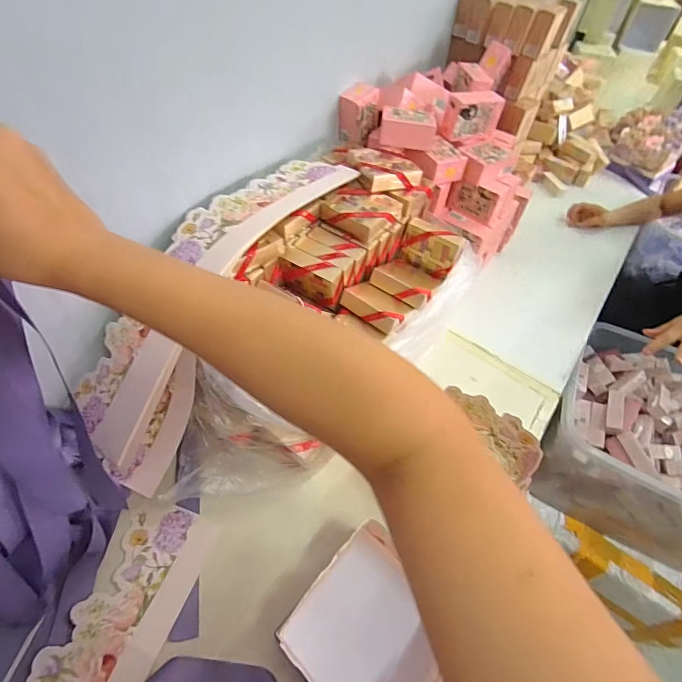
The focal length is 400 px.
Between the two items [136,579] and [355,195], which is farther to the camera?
[355,195]

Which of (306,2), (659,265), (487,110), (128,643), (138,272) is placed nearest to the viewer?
(138,272)

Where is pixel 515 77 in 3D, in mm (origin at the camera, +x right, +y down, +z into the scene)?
(455, -688, 1041)

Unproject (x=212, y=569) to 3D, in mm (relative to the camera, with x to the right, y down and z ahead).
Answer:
(-189, 335, 582)

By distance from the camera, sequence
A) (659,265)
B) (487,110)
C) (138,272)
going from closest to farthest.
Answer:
(138,272) < (487,110) < (659,265)

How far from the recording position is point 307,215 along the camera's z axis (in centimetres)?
72.2

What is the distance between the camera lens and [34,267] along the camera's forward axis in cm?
20.9

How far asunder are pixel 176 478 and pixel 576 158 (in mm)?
1540

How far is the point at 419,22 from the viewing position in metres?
0.94

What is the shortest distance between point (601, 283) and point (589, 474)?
1.598ft

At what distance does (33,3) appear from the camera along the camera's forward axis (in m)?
0.43

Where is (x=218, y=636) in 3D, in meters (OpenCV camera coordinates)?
(-0.167, 0.402, 0.537)

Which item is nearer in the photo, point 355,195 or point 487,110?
point 355,195

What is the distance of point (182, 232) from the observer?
0.65m

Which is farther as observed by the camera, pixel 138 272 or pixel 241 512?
pixel 241 512

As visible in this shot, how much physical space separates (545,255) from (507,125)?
373mm

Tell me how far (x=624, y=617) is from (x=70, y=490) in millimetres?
1409

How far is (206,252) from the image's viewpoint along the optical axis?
625 mm

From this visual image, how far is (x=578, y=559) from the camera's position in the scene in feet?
3.36

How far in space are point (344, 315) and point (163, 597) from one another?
512 millimetres

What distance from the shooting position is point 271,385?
208mm

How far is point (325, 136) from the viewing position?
86.0 centimetres

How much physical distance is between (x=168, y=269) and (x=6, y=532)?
0.44 metres
